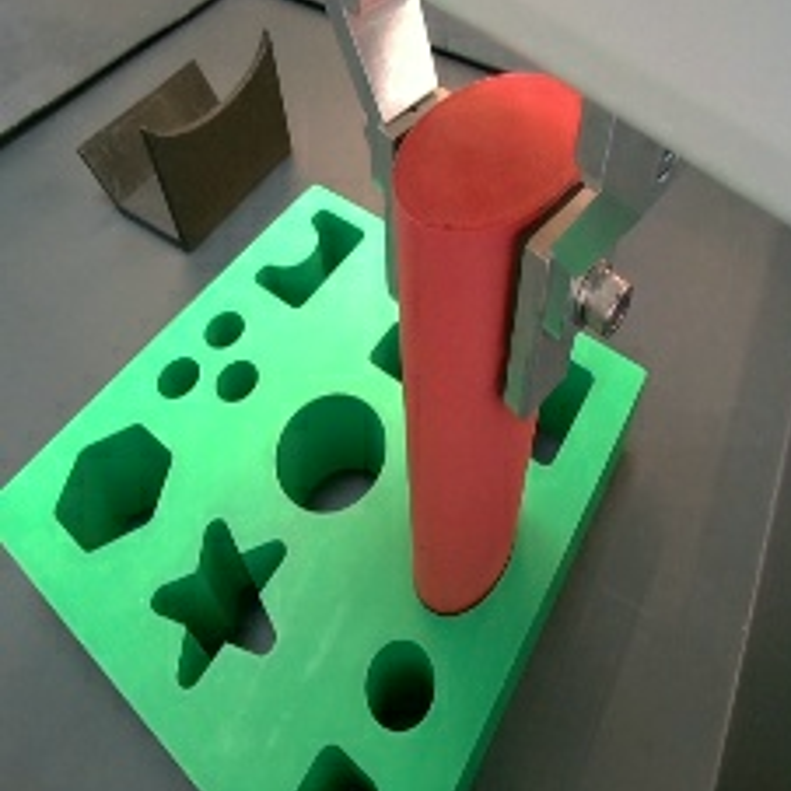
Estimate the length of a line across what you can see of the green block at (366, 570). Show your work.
Actual span ≈ 23.5 cm
Edges: (81, 410), (523, 659)
Span in pixels = √((523 - 81)² + (659 - 410)²) = 507 px
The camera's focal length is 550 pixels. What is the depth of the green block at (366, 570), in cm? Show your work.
Distance from the camera = focal length · actual span / span in pixels = 550 · 23.5 / 507 = 25.5 cm
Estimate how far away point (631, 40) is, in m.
0.07
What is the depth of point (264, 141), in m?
0.44
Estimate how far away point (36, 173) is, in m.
0.46
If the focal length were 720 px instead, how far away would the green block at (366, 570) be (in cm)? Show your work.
Distance from the camera = focal length · actual span / span in pixels = 720 · 23.5 / 507 = 33.4 cm
